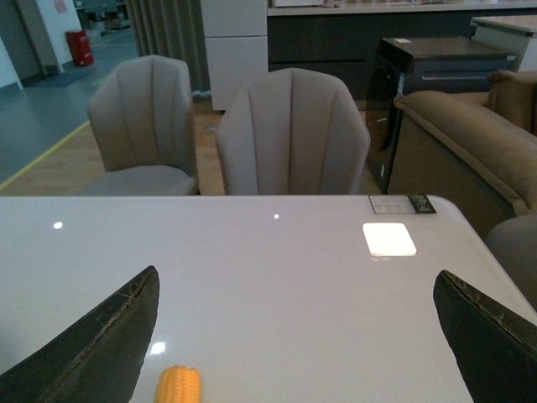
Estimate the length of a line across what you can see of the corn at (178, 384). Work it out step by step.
Real size ≈ 4.6 cm
Edges: (158, 384), (200, 384)
Apparent size = 200 - 158 = 42 px
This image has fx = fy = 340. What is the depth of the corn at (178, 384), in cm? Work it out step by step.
Depth = focal length × real size / apparent size = 340 × 4.6 / 42 = 37.2 cm
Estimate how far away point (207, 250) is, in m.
0.658
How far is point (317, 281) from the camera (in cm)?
58.1
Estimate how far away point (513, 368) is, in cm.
7.2
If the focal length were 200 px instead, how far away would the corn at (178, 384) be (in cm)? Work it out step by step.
Depth = focal length × real size / apparent size = 200 × 4.6 / 42 = 21.9 cm
